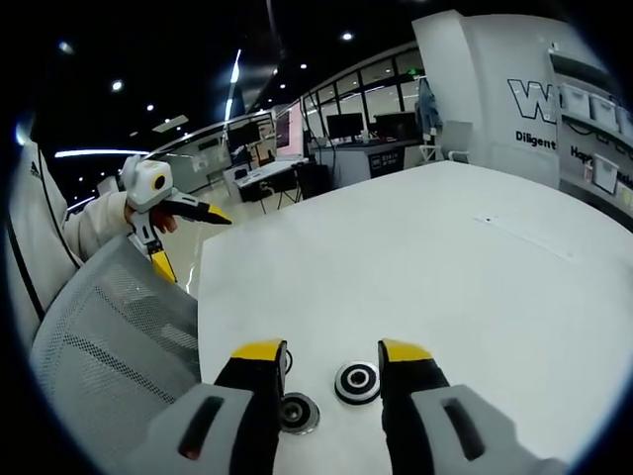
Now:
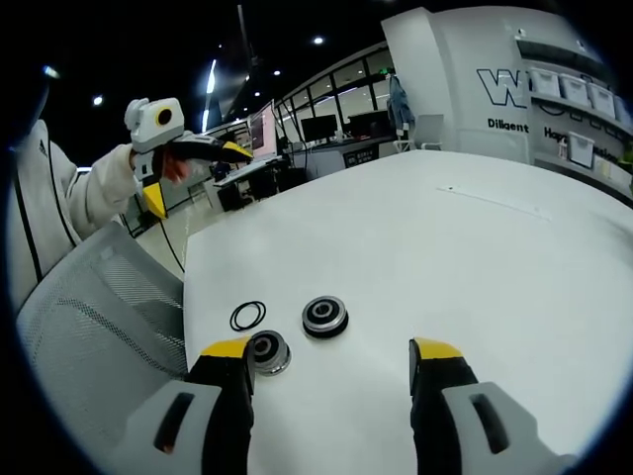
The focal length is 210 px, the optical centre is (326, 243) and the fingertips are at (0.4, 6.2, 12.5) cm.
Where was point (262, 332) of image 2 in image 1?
[292, 395]
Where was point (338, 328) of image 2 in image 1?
[372, 397]
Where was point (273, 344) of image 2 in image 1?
[304, 411]
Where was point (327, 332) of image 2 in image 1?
[360, 400]
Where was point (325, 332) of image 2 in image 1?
[358, 400]
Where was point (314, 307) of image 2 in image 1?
[348, 373]
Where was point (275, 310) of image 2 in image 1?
[303, 366]
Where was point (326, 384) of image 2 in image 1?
[355, 448]
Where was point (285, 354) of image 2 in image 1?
[315, 419]
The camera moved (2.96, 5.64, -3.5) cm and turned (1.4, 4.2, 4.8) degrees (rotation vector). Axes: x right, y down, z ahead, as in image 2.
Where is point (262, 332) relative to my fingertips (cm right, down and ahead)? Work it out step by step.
Match in image 1: (292, 395)
Lens distortion: too large to triangulate
Estimated depth ≈ 17.7 cm
Right of the camera ≈ -6.0 cm
Down from the camera ≈ 8.4 cm
From the fingertips = (right, down, depth) − fingertips = (-6.0, 8.4, 17.7) − (0.4, 6.2, 12.5) = (-6.4, 2.2, 5.2) cm
Would closing now pinch that exact spot? no
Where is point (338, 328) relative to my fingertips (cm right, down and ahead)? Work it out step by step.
Match in image 1: (372, 397)
Lens distortion: too large to triangulate
Estimated depth ≈ 17.6 cm
Right of the camera ≈ 1.1 cm
Down from the camera ≈ 7.6 cm
From the fingertips = (right, down, depth) − fingertips = (1.1, 7.6, 17.6) − (0.4, 6.2, 12.5) = (0.7, 1.4, 5.1) cm
Would closing now pinch that exact spot? no
